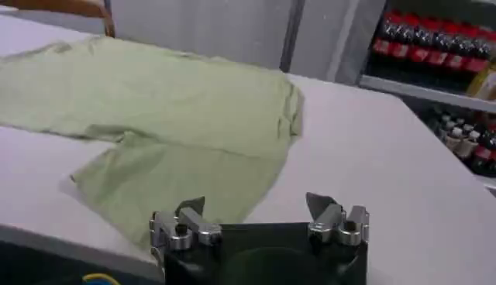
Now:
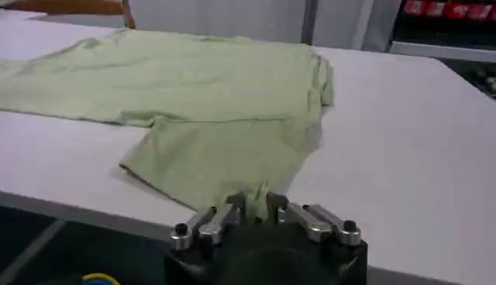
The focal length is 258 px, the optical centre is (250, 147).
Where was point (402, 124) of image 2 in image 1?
[362, 159]
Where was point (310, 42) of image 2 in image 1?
[288, 67]
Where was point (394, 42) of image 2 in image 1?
[363, 76]
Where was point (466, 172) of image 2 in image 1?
[414, 210]
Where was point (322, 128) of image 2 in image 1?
[288, 158]
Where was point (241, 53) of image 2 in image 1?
[218, 74]
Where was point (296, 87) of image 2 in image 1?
[267, 113]
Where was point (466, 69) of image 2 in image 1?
[426, 106]
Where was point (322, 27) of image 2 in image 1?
[300, 53]
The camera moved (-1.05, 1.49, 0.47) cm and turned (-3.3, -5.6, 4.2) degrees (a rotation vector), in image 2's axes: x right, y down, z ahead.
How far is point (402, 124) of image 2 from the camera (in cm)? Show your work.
In image 1: (362, 159)
Lens distortion: small
With the camera's turn undone = (362, 159) rotated by (3.3, 5.6, -4.2) degrees = (393, 135)
Disparity in y = 135 − 124 = 11 px
Pixels from centre = 135 − 147 = -12 px
Depth = (focal length × move down − pixels from centre × move ahead) / disparity = (258 × 1.49 − (-12) × 0.47) / 11 = (384.42 − (-5.64)) / 11 = 390.06 / 11 = 35.5 cm
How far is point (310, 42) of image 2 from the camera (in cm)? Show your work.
In image 1: (288, 67)
Lens distortion: small
With the camera's turn undone = (288, 67) rotated by (3.3, 5.6, -4.2) degrees = (308, 45)
Disparity in y = 45 − 42 = 3 px, too small to triangulate
Depth ≈ 161.0 cm
